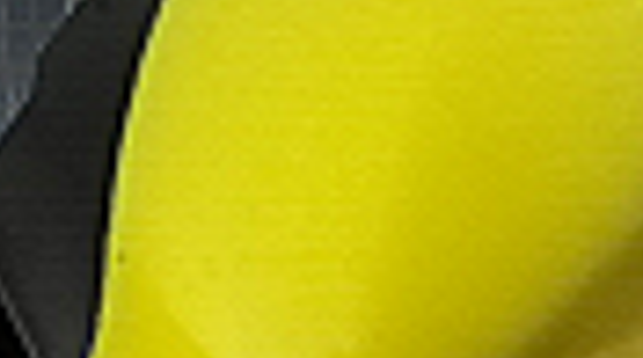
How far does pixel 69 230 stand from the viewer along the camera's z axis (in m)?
0.472

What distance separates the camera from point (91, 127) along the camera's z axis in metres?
0.433

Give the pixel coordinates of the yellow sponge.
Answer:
[442, 142]

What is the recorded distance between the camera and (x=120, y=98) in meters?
0.404

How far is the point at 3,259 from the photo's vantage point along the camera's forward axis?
512 millimetres

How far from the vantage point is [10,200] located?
49.5cm

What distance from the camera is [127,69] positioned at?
1.282 feet

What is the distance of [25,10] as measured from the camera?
0.724 meters

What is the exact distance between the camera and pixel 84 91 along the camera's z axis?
41.6 cm

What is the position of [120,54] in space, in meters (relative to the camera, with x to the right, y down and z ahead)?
(-0.127, -0.079, 0.389)
